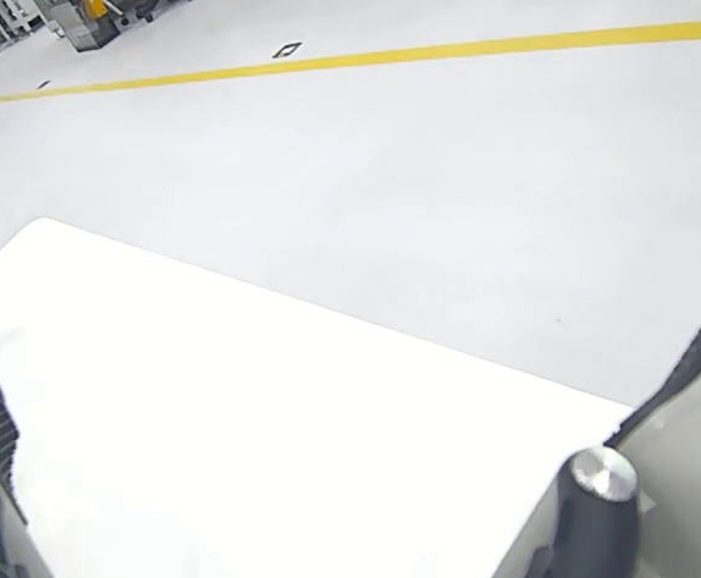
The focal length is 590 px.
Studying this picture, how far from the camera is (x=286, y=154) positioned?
2.034 meters

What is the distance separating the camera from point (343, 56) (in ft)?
8.012

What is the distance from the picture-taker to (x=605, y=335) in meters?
1.078

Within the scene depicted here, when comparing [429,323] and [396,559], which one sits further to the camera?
[429,323]

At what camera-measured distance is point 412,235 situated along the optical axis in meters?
1.482

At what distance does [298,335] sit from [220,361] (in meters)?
0.071

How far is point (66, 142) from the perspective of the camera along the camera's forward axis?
9.779ft

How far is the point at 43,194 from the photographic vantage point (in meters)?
2.569

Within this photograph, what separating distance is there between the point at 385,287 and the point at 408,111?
793 mm

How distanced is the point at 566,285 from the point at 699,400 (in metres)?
1.172

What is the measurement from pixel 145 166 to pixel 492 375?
7.588ft

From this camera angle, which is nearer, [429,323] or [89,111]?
[429,323]

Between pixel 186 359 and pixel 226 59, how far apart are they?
110.70 inches

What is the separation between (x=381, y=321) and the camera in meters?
1.307

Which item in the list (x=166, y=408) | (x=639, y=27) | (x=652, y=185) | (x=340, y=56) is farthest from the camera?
(x=340, y=56)

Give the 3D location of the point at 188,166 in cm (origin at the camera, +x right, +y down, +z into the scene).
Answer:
(-64.9, -48.5, 224.7)

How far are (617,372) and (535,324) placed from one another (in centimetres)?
18.3

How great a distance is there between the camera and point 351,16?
275.6 centimetres

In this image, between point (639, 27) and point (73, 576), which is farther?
point (639, 27)

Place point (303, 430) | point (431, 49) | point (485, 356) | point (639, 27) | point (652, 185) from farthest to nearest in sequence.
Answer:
1. point (431, 49)
2. point (639, 27)
3. point (652, 185)
4. point (485, 356)
5. point (303, 430)

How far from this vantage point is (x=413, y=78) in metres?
2.076

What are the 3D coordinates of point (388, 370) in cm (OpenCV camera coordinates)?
(2.3, 5.4, 39.3)

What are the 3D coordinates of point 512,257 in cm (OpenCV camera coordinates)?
(34.6, -7.2, 130.2)
